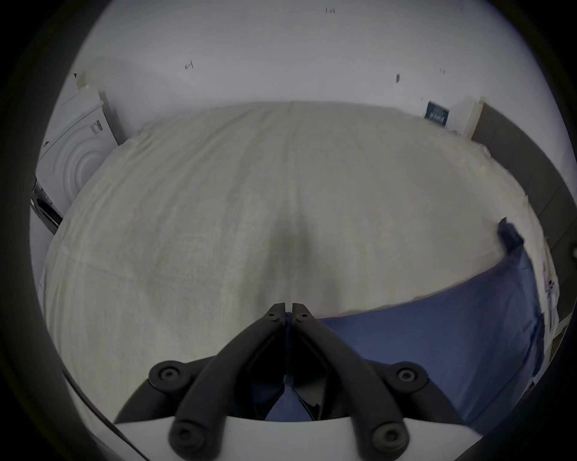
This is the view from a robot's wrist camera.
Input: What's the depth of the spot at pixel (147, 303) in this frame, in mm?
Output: ~134mm
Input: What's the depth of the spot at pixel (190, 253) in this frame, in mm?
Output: ~169mm
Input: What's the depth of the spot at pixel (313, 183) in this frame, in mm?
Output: ~224mm
